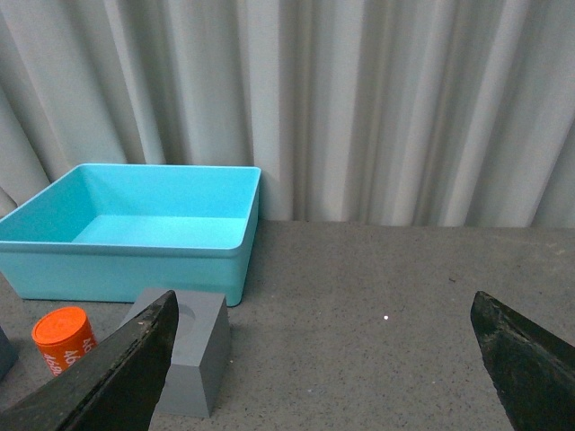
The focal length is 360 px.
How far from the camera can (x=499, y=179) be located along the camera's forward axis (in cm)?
63.1

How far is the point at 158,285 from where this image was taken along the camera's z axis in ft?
1.448

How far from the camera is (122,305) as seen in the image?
0.464 metres

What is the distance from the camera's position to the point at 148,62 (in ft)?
1.820

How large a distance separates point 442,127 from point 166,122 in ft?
1.529

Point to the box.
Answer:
(136, 233)

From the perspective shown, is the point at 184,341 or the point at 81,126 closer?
the point at 184,341

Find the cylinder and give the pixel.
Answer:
(66, 338)

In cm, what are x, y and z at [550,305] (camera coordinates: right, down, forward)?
(35.0, 11.5, 47.3)

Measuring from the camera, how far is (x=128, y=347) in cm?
7.4

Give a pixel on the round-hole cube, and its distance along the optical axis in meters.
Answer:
(193, 360), 0.305 meters

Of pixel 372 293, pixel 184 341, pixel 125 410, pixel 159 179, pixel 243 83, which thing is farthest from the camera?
pixel 159 179

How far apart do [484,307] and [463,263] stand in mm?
506

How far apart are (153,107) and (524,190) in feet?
2.116

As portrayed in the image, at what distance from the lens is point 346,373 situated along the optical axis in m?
0.380

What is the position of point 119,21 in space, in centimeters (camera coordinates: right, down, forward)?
(-23.3, -27.4, 49.1)

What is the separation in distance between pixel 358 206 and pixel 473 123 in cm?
23.4

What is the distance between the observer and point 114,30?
49.9 centimetres

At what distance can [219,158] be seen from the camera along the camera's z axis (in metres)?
0.621

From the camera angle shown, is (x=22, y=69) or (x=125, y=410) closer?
(x=125, y=410)
